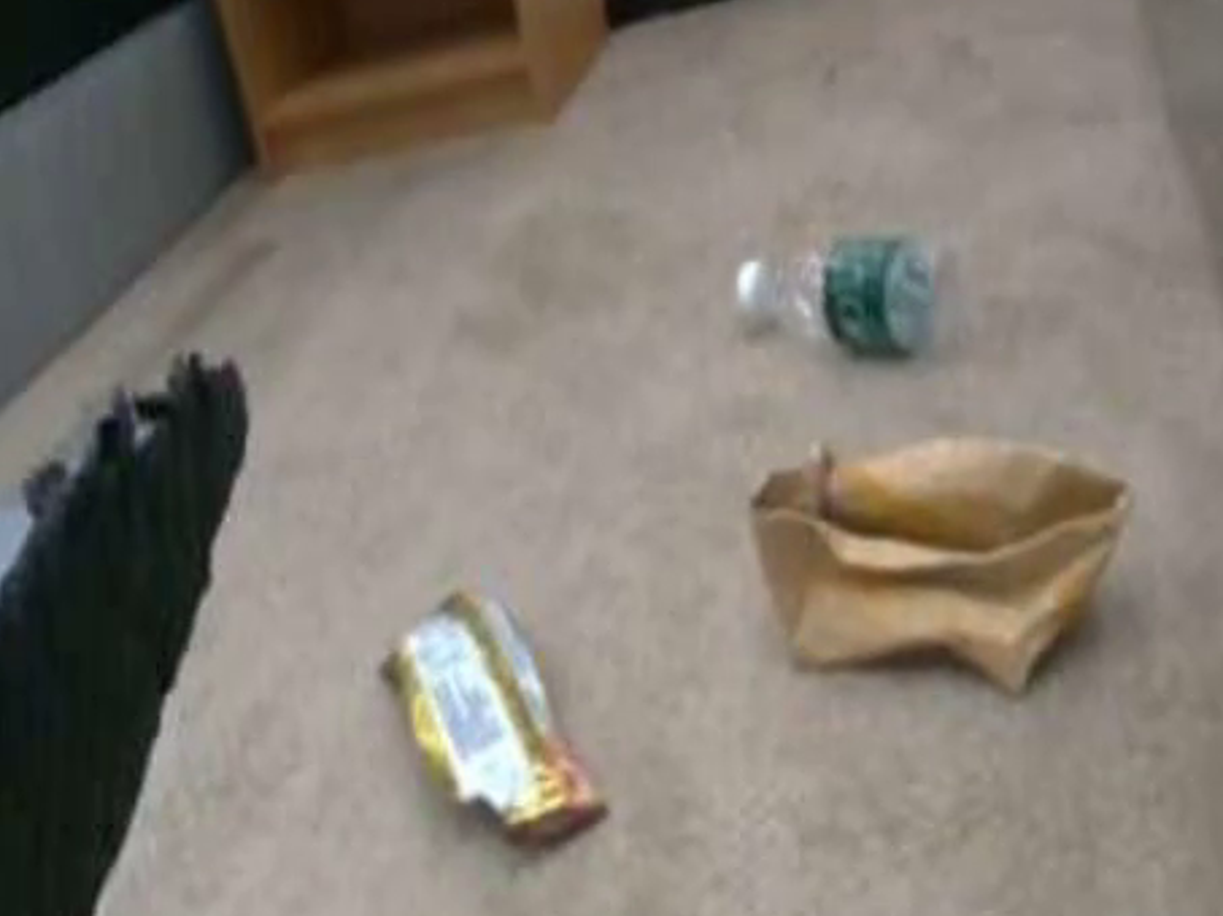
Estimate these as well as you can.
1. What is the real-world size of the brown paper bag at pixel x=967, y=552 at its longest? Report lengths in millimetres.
Best guess, 170 millimetres.
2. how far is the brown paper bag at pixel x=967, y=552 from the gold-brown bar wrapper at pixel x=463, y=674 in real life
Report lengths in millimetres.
Close to 273 millimetres.
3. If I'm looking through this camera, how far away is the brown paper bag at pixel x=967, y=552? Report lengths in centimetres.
Roughly 67.9 centimetres from the viewpoint.
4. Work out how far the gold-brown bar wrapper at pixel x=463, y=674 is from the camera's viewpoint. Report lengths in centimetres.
71.5 centimetres or so.
